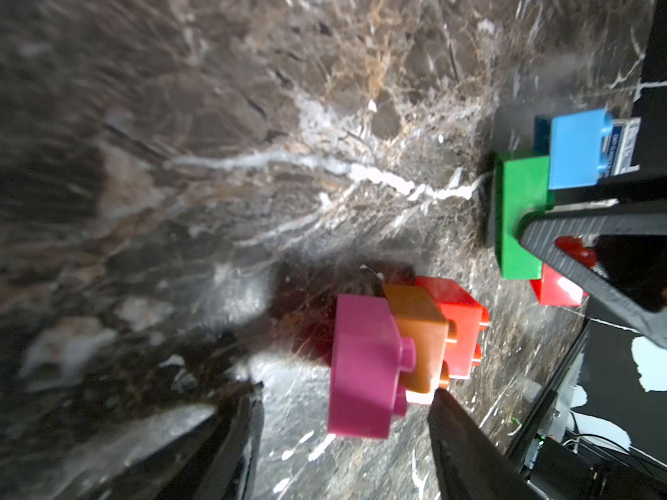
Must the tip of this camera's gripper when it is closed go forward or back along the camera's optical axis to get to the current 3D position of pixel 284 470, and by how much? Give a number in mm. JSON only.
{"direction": "forward", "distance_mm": 19}

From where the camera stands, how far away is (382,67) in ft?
0.328

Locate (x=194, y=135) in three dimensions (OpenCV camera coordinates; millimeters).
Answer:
(-34, -27, 70)

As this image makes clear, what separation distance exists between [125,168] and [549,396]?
1.902 feet

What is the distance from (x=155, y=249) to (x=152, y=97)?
33mm

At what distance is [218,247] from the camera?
7.9 cm

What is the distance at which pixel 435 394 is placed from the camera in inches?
3.53

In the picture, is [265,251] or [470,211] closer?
[265,251]

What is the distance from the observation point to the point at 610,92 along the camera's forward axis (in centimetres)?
29.8

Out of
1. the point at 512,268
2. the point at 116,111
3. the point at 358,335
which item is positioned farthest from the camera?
the point at 512,268

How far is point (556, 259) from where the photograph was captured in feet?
0.465

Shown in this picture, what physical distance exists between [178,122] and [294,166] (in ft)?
0.106

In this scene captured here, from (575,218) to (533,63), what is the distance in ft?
0.342

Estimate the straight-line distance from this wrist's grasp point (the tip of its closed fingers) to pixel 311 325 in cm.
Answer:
2.6

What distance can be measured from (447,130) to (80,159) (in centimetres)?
13.4

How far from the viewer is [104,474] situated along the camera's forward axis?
7.5 centimetres

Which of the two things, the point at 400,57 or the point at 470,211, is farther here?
the point at 470,211

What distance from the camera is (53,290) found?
0.061 meters

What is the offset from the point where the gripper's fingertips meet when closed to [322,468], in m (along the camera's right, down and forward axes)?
(-0.008, 0.045, 0.034)

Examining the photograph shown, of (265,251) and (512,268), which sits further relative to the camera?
(512,268)

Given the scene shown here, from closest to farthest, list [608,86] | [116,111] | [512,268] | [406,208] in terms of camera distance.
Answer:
[116,111] < [406,208] < [512,268] < [608,86]

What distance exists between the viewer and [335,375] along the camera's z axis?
8.8 cm

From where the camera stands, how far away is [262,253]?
0.288 ft

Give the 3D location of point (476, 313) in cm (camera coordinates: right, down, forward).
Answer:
(6.0, 2.5, 11.6)

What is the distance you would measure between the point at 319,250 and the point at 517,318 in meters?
0.251

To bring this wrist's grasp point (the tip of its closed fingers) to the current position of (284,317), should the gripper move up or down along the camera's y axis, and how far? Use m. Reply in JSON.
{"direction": "up", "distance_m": 0.026}

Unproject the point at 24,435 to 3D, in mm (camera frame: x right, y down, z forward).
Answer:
(-67, 38, 64)
